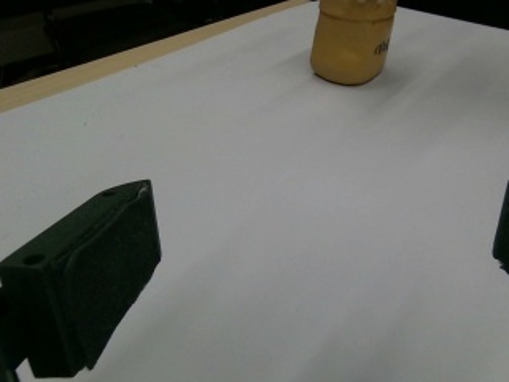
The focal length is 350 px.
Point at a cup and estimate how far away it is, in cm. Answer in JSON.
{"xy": [350, 38], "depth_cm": 30.7}
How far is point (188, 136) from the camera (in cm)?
26.6
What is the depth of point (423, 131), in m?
0.28
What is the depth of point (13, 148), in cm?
24.7
